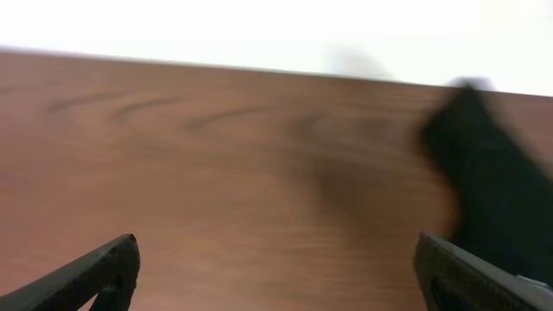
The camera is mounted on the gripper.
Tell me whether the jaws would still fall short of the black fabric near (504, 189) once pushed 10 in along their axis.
No

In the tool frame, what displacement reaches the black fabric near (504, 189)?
The TCP reaches the black fabric near (504, 189) after a tool-frame translation of 250 mm to the right, 89 mm down and 189 mm forward.

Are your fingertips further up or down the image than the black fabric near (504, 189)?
In the image, the fingertips appear further down.

